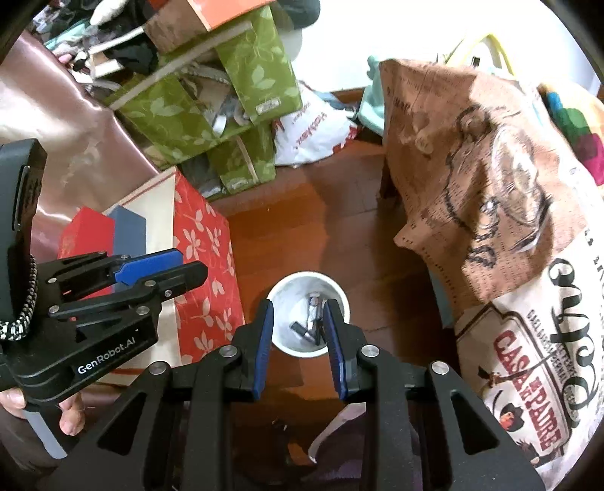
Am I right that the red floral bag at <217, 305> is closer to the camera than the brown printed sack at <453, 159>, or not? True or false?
False.
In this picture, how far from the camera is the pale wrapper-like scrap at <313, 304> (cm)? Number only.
64
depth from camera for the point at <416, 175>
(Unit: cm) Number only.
36
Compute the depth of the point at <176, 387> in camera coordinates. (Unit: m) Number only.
0.06
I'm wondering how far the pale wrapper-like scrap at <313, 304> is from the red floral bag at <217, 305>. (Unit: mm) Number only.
262
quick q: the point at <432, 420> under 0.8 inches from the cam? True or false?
False.
